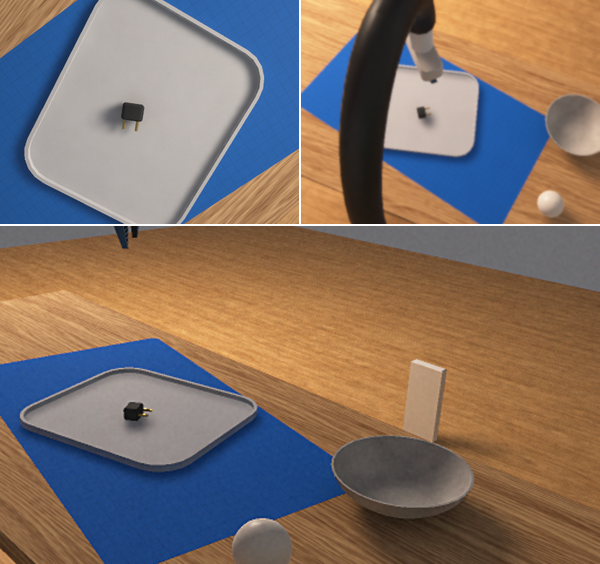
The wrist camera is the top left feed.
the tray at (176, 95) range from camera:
38.0 centimeters
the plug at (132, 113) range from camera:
35.6 centimeters
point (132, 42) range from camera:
36.4 centimeters
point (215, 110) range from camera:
38.9 centimeters
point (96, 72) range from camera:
36.5 centimeters
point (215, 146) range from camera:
39.7 centimeters
